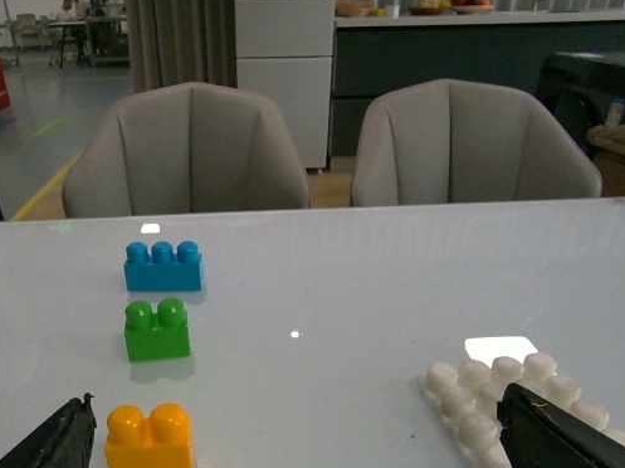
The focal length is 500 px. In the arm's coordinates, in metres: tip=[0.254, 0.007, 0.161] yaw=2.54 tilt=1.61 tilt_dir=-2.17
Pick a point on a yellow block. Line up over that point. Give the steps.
Yellow block: at (147, 442)
Spot straight below the gripper: below the picture
Offset right in the picture ≈ -0.069 m
Offset up in the picture ≈ 0.192 m
Picture right, in the arm's axes = (cos(yaw), sin(yaw)) = (cos(2.54), sin(2.54)) = (-0.824, 0.566)
Picture up, in the arm's axes = (-sin(yaw), cos(yaw)) = (-0.566, -0.824)
Move = offset right * picture right + offset up * picture up = -0.069 * (-0.824, 0.566) + 0.192 * (-0.566, -0.824) = (-0.052, -0.197) m
Target = tip + move = (0.254, 0.007) + (-0.052, -0.197) = (0.202, -0.190) m
Distance to move = sqrt((-0.052)^2 + (-0.197)^2) = 0.204 m
Lined up before the move (within 0.02 m)? 0.204 >= 0.02, so no
